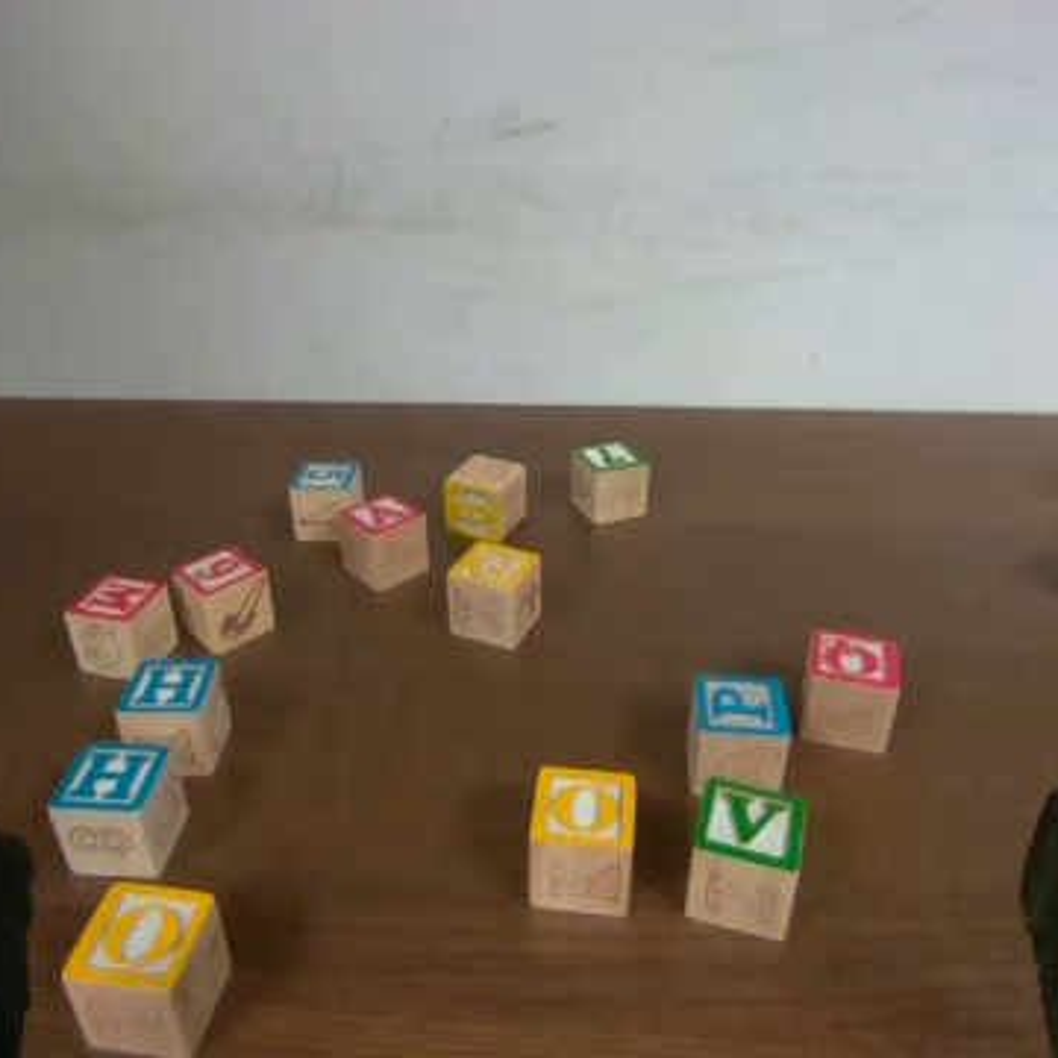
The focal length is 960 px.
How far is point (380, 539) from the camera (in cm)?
43.0
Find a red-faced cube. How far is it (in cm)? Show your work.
Pixel: (224, 598)
Opposite edges: (183, 616), (268, 582)
Apparent size = √((268 − 183)² + (616 − 582)²) = 92 px
Physical size ≈ 3.8 cm
Depth = focal length × physical size / apparent size = 960 × 3.8 / 92 = 39.7 cm
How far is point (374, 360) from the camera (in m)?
0.621
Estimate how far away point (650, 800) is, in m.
0.327
